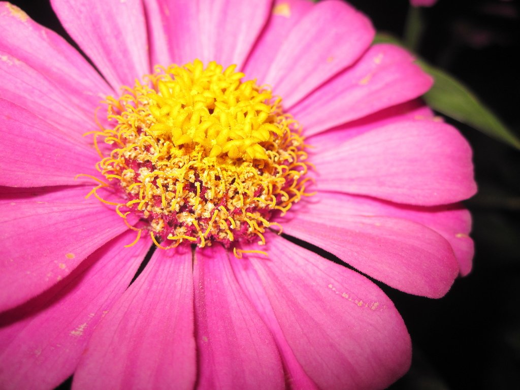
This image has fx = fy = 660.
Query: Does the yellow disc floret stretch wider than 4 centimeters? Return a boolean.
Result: false
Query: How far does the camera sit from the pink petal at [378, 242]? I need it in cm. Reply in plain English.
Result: Measured from the camera, the pink petal at [378, 242] is 7.4 centimeters away.
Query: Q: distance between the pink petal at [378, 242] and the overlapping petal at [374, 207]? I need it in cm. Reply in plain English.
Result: The distance of the pink petal at [378, 242] from the overlapping petal at [374, 207] is about 0.8 centimeters.
